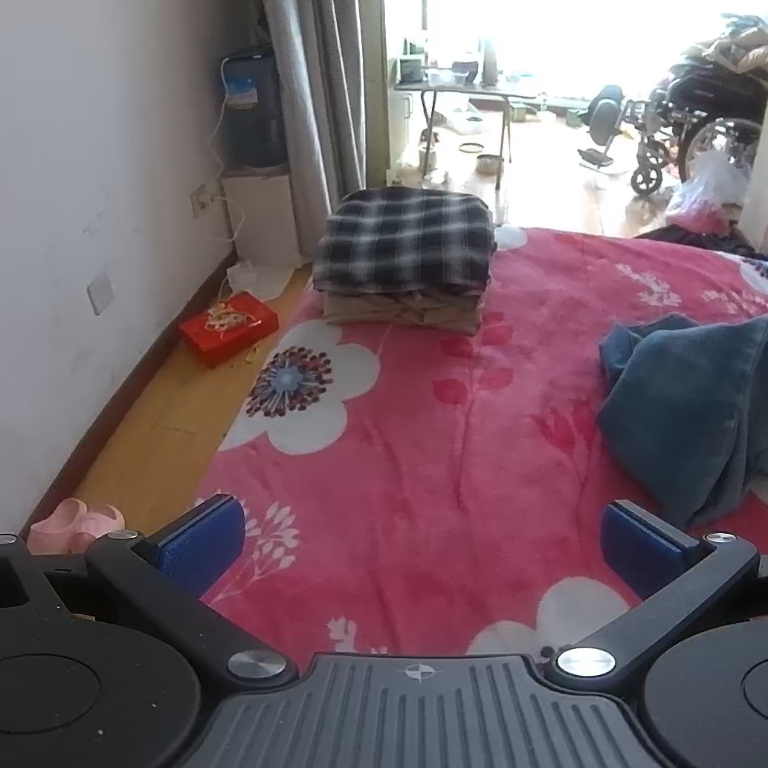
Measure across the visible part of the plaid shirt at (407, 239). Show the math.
Physical size ≈ 25.5 cm
Edge pixels: (321, 239), (494, 240)
Size in the image = √((494 − 321)² + (240 − 239)²) = 173 px
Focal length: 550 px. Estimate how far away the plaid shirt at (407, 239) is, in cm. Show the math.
Depth = focal length × physical size ÷ size in the image = 550 × 25.5 ÷ 173 = 81.1 cm
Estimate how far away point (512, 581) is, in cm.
50.3
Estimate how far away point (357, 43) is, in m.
1.644
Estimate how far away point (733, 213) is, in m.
1.949
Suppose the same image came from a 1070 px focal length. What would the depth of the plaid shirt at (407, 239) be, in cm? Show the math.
Depth = focal length × physical size ÷ size in the image = 1070 × 25.5 ÷ 173 = 157.7 cm
